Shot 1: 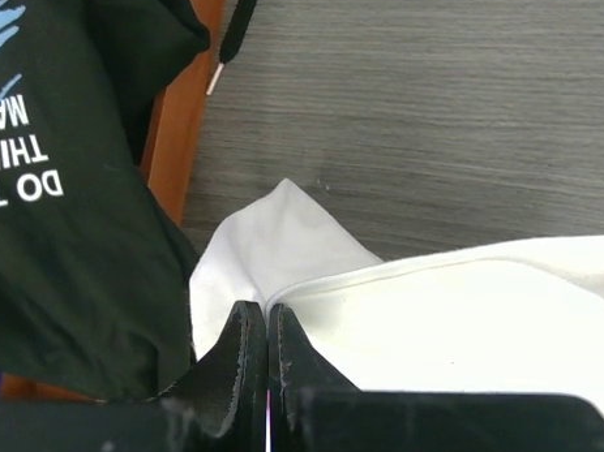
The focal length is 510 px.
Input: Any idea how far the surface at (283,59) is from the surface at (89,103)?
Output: 130 mm
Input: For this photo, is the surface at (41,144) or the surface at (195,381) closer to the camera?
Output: the surface at (195,381)
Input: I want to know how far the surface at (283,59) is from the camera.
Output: 303 mm
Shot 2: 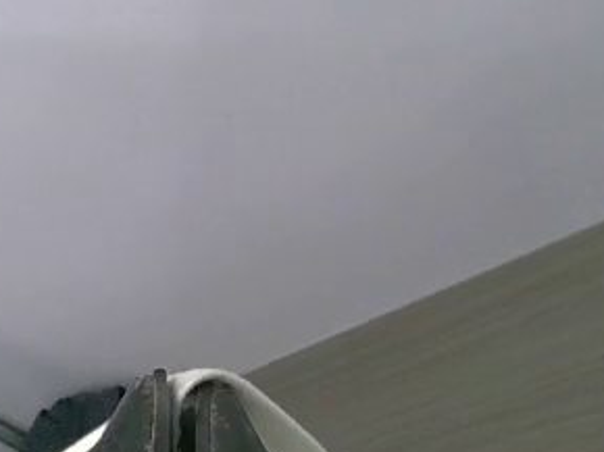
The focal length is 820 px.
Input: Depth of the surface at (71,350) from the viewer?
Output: 981 mm
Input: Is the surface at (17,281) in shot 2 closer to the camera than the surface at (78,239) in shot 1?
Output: no
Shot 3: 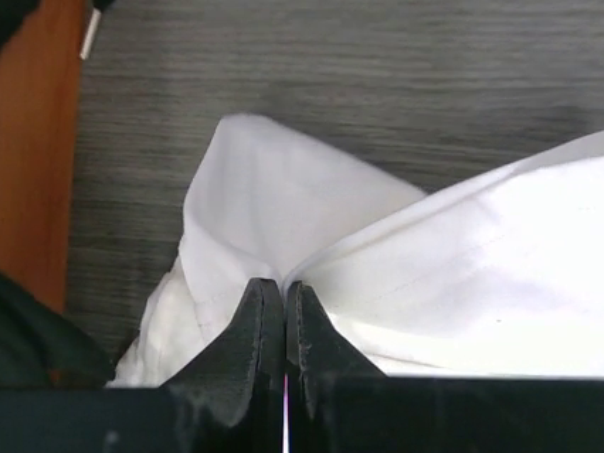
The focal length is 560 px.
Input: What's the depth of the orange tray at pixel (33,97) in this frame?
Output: 204 mm
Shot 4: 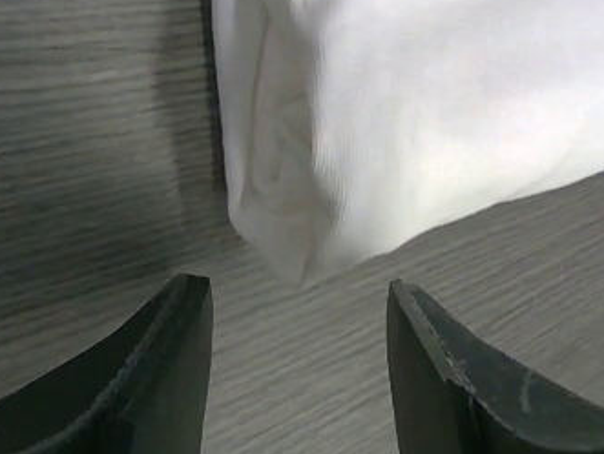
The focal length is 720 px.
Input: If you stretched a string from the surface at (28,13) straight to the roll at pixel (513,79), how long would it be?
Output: 97 mm
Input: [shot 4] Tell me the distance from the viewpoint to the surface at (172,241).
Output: 154 mm
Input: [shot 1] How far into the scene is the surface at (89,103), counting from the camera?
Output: 210 mm
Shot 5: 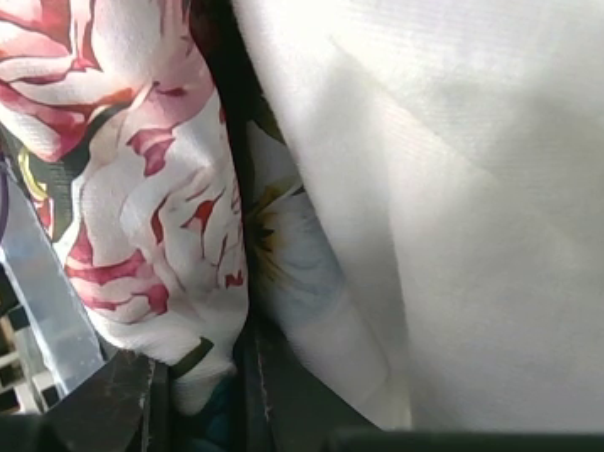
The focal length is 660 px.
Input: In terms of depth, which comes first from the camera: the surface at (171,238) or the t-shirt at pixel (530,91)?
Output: the t-shirt at pixel (530,91)
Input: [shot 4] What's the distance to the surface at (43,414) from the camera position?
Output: 80 mm
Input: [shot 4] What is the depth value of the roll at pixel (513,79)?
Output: 152 mm
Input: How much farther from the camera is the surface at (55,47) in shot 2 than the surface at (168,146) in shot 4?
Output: 524 mm
